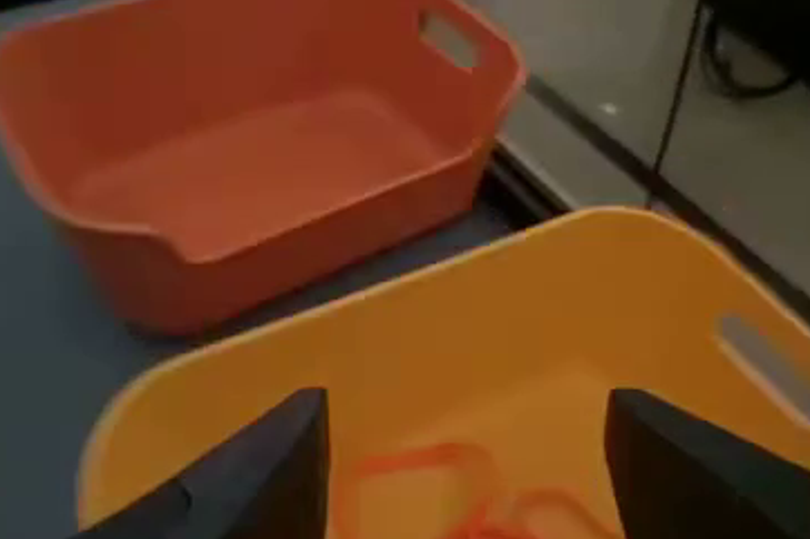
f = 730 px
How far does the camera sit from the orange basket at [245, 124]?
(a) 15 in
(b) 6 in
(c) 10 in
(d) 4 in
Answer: a
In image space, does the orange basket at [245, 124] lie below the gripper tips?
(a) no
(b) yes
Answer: a
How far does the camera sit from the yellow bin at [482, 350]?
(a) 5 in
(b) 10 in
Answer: b
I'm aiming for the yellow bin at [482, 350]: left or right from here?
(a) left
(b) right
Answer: b
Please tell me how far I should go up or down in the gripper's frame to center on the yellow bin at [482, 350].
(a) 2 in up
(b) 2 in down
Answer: b
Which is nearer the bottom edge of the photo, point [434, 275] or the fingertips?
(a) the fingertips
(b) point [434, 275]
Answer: a
